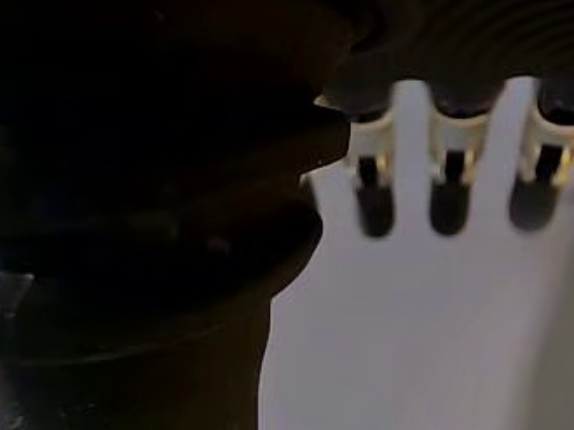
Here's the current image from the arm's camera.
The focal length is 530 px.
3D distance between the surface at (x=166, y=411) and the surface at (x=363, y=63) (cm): 6.2
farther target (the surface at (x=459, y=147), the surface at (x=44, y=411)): surface at (x=459, y=147)
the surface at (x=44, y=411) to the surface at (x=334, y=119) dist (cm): 5.0
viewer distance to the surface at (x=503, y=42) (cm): 7.8
